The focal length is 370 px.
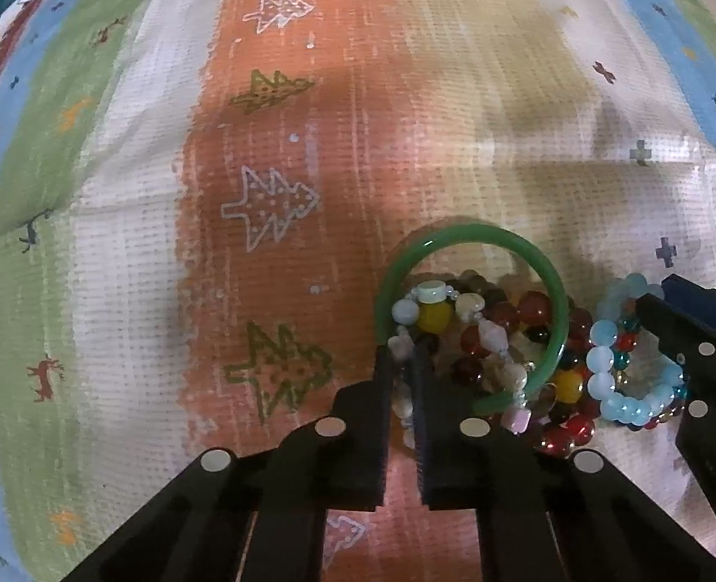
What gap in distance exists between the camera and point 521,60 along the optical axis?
6.19 inches

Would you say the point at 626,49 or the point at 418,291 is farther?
the point at 626,49

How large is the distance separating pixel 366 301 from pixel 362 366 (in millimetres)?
25

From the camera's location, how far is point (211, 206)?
0.148 metres

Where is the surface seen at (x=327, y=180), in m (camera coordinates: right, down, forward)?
(-0.013, -0.046, 0.150)

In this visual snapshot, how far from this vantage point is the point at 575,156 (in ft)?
0.483

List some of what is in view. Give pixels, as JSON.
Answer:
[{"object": "green bangle", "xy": [556, 293]}]

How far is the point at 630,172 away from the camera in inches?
5.65

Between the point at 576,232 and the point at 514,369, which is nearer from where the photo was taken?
the point at 514,369

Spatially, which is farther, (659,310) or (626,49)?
(626,49)

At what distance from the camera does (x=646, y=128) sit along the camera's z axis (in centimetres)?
14.5

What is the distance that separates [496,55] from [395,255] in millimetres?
128

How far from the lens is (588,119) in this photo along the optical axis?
0.148 metres

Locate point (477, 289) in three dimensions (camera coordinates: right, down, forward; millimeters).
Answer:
(47, 0, 138)

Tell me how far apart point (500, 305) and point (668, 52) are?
0.265 metres

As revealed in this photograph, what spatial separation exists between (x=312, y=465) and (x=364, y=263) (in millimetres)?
90

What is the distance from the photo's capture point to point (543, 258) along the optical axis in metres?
0.127

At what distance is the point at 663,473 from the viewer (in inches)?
4.79
